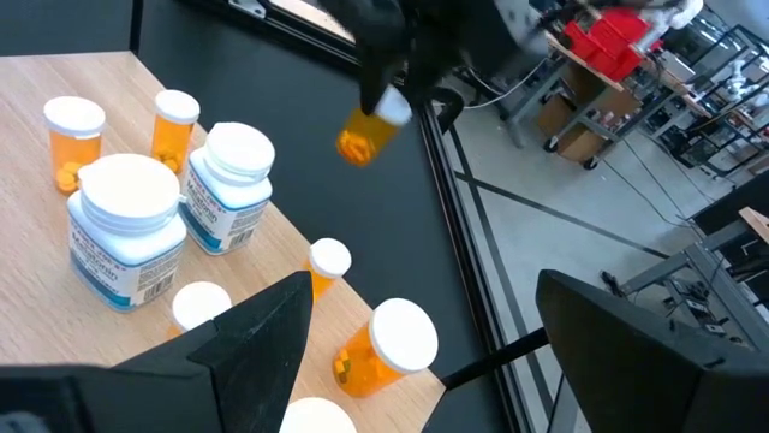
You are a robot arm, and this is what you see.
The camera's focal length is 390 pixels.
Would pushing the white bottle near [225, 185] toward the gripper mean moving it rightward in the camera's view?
yes
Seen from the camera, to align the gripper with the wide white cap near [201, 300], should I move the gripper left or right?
left
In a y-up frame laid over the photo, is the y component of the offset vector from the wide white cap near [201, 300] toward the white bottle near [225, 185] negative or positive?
positive
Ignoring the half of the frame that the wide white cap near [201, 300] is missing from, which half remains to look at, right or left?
left
